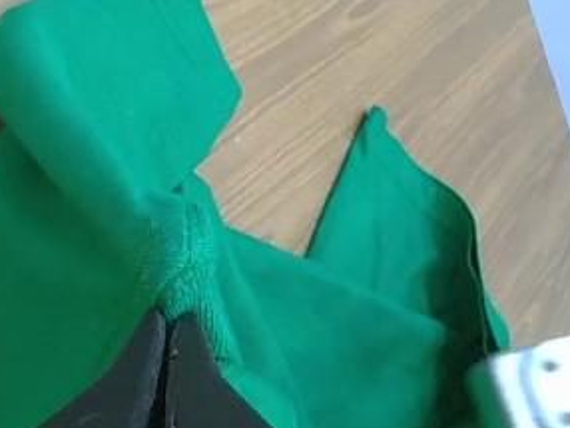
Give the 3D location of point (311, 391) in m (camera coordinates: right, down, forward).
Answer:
(0.013, 0.094, 0.413)

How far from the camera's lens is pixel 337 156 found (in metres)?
0.478

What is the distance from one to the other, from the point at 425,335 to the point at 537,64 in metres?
0.364

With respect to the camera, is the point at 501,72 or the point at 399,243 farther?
the point at 501,72

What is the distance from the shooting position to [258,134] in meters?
0.424

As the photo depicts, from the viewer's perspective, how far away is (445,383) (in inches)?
19.08

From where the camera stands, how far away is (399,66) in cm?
54.6

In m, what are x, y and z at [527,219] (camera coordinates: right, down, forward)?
(0.201, 0.005, 0.677)

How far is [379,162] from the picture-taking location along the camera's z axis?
50.3cm

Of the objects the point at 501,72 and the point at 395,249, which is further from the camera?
the point at 501,72

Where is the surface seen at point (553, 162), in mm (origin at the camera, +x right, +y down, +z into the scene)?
(241, -46, 735)

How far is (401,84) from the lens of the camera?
21.48 inches

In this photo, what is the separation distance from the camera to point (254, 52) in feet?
1.409

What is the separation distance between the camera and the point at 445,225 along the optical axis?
53.6 cm

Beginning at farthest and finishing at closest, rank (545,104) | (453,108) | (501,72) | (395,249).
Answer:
(545,104), (501,72), (453,108), (395,249)

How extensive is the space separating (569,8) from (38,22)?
0.589 metres

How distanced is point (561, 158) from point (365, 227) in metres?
0.345

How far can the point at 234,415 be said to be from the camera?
9.2cm

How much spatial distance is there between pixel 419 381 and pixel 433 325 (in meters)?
0.035

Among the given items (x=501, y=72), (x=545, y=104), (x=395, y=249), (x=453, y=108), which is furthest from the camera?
(x=545, y=104)

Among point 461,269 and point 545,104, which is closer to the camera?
point 461,269

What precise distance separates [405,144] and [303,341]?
0.188 meters

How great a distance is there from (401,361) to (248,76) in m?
0.186
